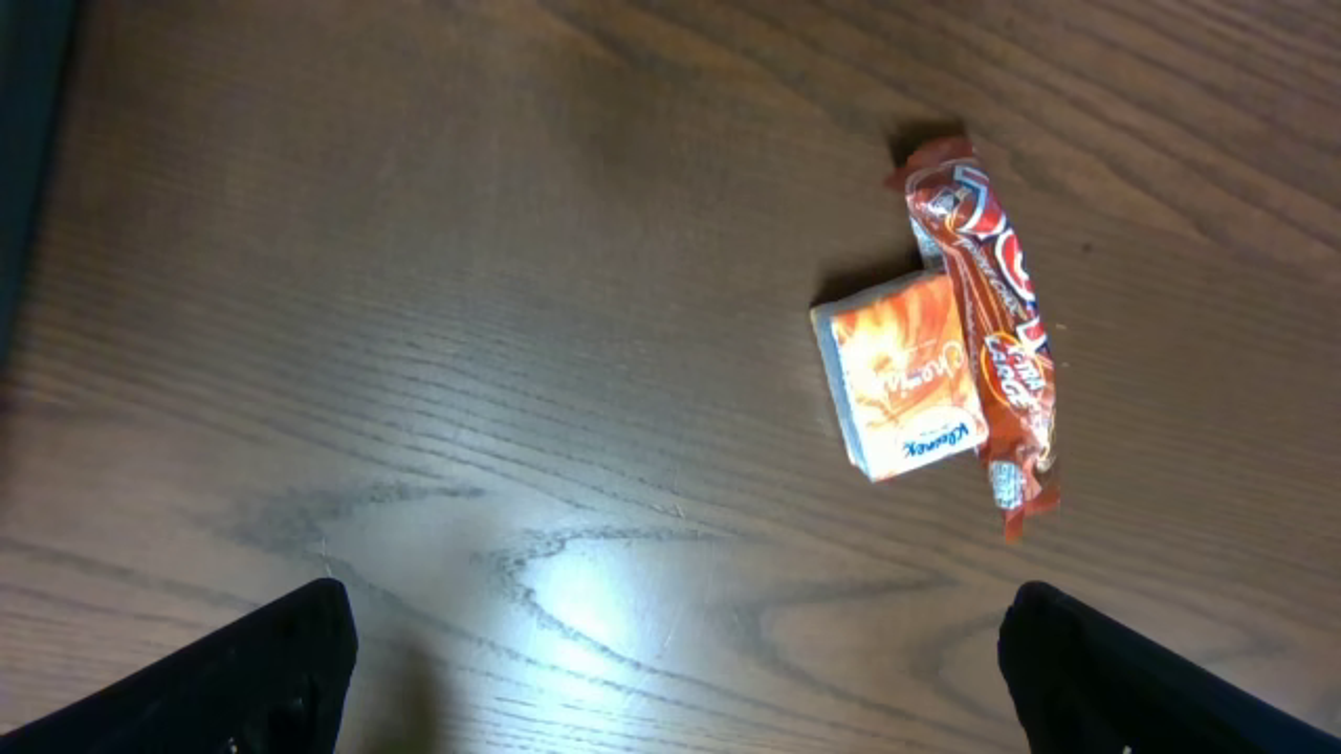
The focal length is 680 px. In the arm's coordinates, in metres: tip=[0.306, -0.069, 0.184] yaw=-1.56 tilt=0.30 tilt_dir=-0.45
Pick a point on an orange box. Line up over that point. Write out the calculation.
Orange box: pixel (887, 331)
Spot straight below the gripper: (611, 371)
Error right in the picture ≈ 0.103 m
Error up in the picture ≈ 0.020 m
Picture right, in the arm's axes = (cos(yaw), sin(yaw)) = (cos(-1.56), sin(-1.56)) = (0.011, -1.000)
Picture up, in the arm's axes = (-sin(yaw), cos(yaw)) = (1.000, 0.011)
Move = error right × picture right + error up × picture up = 0.103 × (0.011, -1.000) + 0.020 × (1.000, 0.011) = (0.021, -0.103) m
New position = tip + move = (0.306, -0.069) + (0.021, -0.103) = (0.327, -0.172) m
Length of the move = √(0.021² + (-0.103)²) = 0.105 m
Lined up before the move (within 0.02 m)? 0.105 ≥ 0.02, so no
